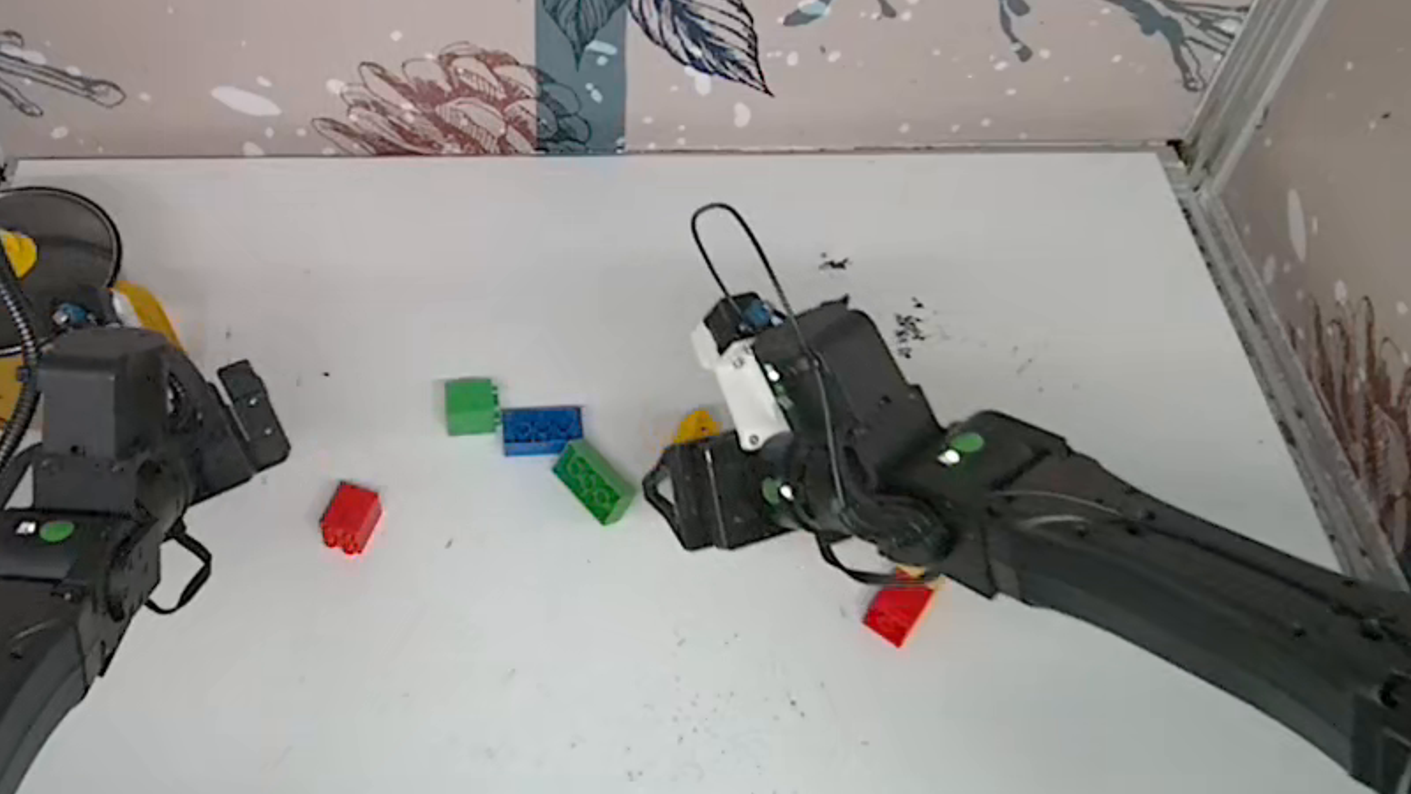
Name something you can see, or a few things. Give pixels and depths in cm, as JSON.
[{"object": "blue lego brick", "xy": [526, 433], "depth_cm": 101.5}]
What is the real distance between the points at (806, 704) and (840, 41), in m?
0.60
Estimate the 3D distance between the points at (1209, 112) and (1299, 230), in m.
0.16
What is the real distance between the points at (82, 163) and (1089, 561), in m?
1.01
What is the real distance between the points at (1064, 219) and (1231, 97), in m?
0.19
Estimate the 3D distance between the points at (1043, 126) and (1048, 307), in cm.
22.2
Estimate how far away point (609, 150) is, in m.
1.28
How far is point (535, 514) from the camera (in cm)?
99.8
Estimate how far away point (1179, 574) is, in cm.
53.2
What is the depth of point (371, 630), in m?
0.93
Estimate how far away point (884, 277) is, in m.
1.15
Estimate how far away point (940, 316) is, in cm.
111.2
